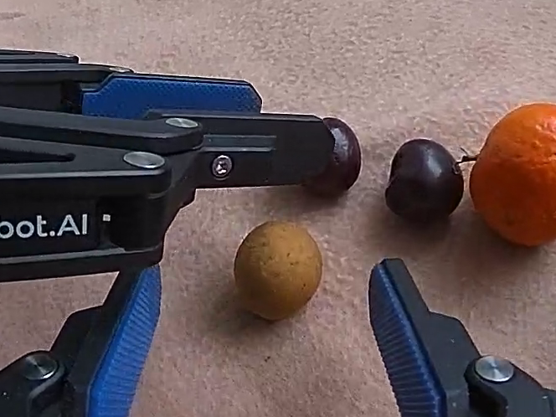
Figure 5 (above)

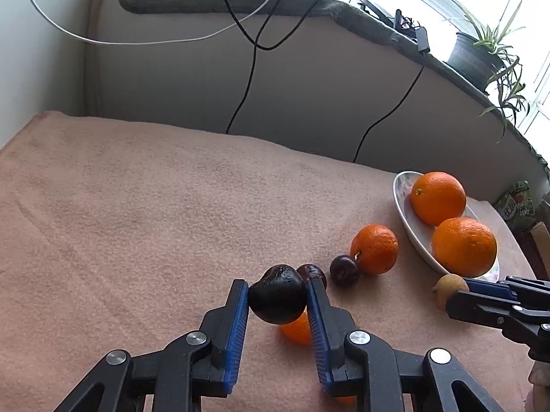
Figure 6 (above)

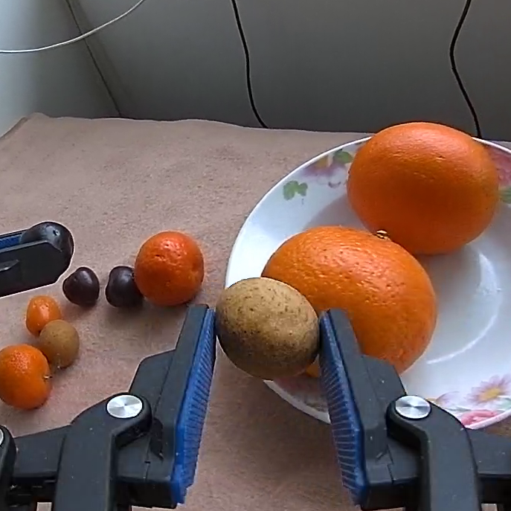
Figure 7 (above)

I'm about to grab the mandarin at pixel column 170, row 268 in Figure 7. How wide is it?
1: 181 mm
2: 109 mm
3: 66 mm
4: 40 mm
4
